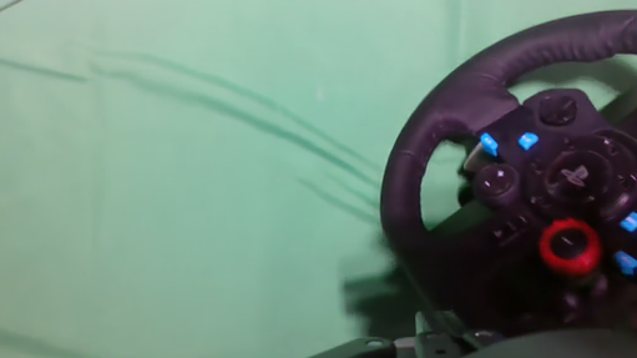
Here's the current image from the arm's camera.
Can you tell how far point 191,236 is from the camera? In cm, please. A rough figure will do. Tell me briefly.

Looks like 55 centimeters.

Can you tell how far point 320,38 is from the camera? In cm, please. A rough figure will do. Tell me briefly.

Looks like 53 centimeters.

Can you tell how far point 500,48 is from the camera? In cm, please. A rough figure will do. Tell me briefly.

Looks like 44 centimeters.

